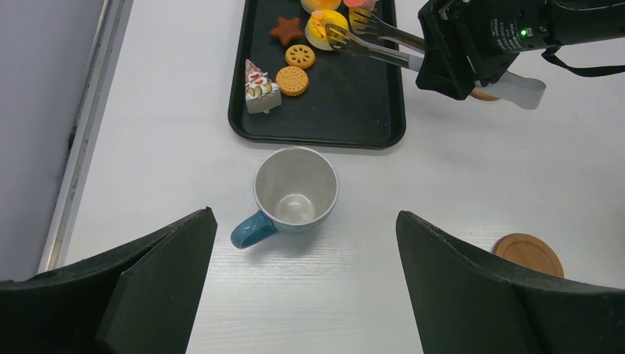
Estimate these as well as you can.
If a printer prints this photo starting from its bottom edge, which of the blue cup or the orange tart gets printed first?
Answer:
the blue cup
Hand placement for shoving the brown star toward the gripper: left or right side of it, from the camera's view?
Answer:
left
